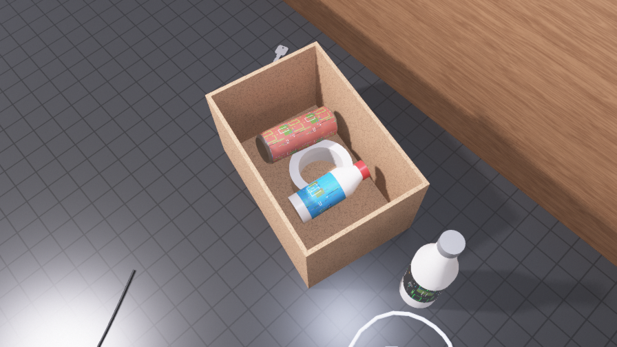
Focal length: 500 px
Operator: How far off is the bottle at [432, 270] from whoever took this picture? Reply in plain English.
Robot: The estimated depth of the bottle at [432, 270] from the camera is 644 mm.
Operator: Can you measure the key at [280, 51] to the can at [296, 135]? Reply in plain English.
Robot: The straight-line distance between the key at [280, 51] and the can at [296, 135] is 279 mm.
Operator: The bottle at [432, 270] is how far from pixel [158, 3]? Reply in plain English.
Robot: In the real scene, pixel [158, 3] and the bottle at [432, 270] are separated by 820 mm, point to point.
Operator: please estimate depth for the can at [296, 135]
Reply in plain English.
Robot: Seen from the camera, the can at [296, 135] lies at a depth of 809 mm.
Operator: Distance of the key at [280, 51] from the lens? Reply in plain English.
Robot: The key at [280, 51] has a depth from the camera of 1015 mm.
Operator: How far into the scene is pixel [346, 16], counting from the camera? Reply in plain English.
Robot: The distance from the camera to pixel [346, 16] comes out to 1420 mm.
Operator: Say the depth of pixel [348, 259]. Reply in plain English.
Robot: Pixel [348, 259] sits 792 mm from the camera.
